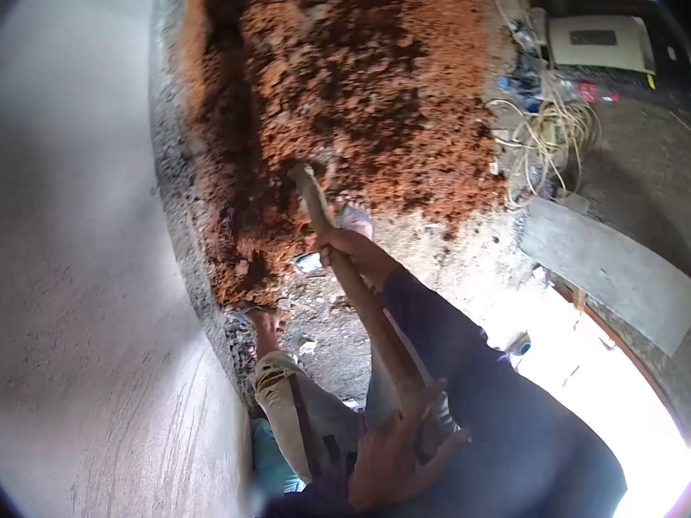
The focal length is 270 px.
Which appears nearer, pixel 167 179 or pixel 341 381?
pixel 167 179

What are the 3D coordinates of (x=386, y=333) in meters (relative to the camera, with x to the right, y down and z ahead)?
(0.052, 0.093, 0.320)

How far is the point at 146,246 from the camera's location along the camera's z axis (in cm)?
55.6

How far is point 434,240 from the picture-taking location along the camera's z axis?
109.3 centimetres

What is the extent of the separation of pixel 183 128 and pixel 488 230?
1.364 metres

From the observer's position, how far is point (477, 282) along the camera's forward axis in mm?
1256

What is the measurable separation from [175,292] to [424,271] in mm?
983

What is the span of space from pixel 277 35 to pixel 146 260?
81.2 cm

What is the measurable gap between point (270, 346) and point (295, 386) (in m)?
0.331

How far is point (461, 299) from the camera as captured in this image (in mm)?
1289

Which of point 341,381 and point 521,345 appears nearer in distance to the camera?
point 341,381

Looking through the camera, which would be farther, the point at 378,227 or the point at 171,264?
the point at 378,227

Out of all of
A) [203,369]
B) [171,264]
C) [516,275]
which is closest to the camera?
[171,264]

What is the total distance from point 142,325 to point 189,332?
0.911 feet

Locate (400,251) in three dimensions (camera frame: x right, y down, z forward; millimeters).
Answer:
(223, -29, 1065)

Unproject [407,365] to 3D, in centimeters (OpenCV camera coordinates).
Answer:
(7.2, 12.2, 28.5)

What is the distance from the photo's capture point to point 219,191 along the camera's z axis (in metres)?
0.992

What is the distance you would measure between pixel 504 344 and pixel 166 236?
2.104m

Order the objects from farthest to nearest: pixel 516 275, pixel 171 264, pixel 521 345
1. pixel 521 345
2. pixel 516 275
3. pixel 171 264

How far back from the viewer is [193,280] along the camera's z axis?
883 mm

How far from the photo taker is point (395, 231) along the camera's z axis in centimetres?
102.1

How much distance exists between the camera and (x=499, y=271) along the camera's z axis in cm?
125.6

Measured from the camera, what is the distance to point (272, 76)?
671mm
